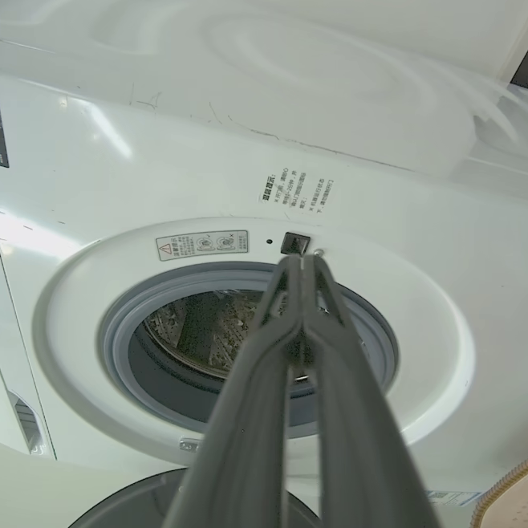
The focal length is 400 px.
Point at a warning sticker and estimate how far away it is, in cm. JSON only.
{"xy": [215, 241], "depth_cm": 34.4}
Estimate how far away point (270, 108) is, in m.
0.302
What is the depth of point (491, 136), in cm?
41.3
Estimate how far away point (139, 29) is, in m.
0.371
